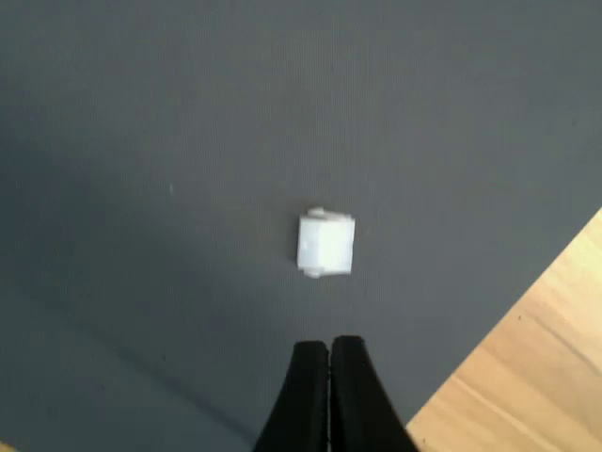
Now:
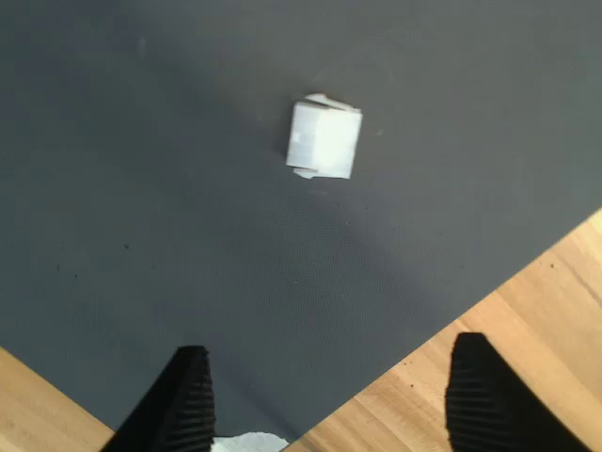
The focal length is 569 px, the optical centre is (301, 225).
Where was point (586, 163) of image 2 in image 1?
[530, 232]
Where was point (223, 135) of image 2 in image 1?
[241, 251]
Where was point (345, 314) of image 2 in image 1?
hidden
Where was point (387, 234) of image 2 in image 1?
[385, 312]
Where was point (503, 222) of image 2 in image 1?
[476, 288]
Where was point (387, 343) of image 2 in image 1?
[398, 406]
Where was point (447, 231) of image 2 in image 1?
[433, 302]
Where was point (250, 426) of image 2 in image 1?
out of view
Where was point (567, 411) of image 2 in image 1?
[554, 439]
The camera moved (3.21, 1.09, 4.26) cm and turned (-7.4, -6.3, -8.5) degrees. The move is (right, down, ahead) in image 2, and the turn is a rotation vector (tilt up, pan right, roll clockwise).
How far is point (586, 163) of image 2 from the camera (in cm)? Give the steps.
Same point in image 1: (530, 232)
Lens distortion: small
With the camera's turn undone = (530, 232) rotated by (7.4, 6.3, 8.5) degrees = (609, 197)
Disparity in y = 197 − 163 = 34 px
Pixels from centre = 197 − 225 = -28 px
Depth = (focal length × move down − pixels from centre × move ahead) ÷ disparity = (569 × 1.09 − (-28) × 4.26) ÷ 34 = (620.21 − (-119.28)) ÷ 34 = 739.49 ÷ 34 = 21.7 cm
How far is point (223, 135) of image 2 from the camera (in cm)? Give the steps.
Same point in image 1: (241, 251)
Lens distortion: small
With the camera's turn undone = (241, 251) rotated by (7.4, 6.3, 8.5) degrees = (306, 173)
Disparity in x = 306 − 223 = 83 px
Pixels from centre = 306 − 301 = 5 px
Depth = (focal length × move right − pixels from centre × move ahead) ÷ disparity = (569 × 3.21 − 5 × 4.26) ÷ 83 = (1826.49 − 21.3) ÷ 83 = 1805.19 ÷ 83 = 21.7 cm
